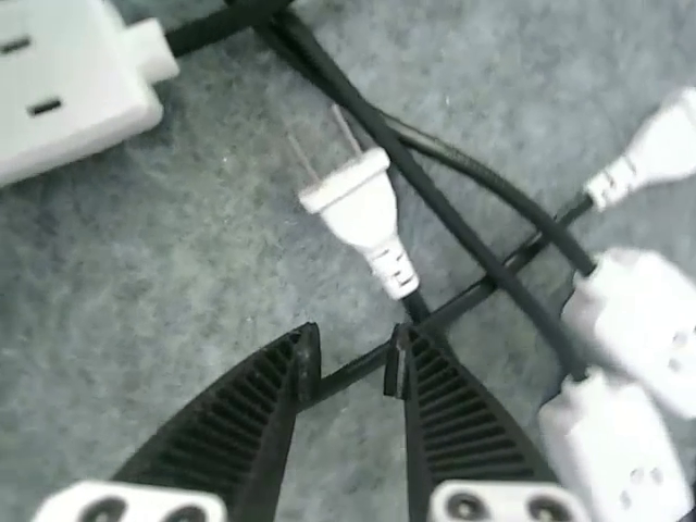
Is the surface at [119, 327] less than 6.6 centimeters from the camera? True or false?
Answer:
false
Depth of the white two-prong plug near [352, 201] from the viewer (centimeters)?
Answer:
roughly 12.5 centimeters
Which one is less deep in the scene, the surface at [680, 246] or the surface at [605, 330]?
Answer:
the surface at [605, 330]
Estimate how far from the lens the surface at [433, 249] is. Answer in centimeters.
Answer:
roughly 14.0 centimeters
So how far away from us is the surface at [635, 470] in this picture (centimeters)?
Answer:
roughly 14.5 centimeters
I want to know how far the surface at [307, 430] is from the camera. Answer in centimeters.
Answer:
roughly 13.8 centimeters
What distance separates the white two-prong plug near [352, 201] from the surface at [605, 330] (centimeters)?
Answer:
roughly 7.8 centimeters
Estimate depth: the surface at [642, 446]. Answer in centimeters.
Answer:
roughly 14.4 centimeters
